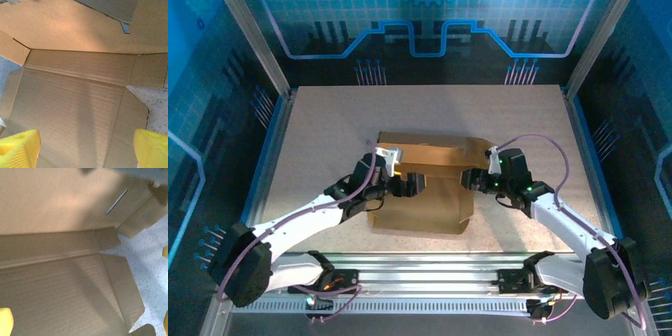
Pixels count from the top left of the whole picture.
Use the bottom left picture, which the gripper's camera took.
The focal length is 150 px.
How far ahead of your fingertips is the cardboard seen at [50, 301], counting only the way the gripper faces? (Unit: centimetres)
10.4 cm
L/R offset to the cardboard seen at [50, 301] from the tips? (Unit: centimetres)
5.5 cm left
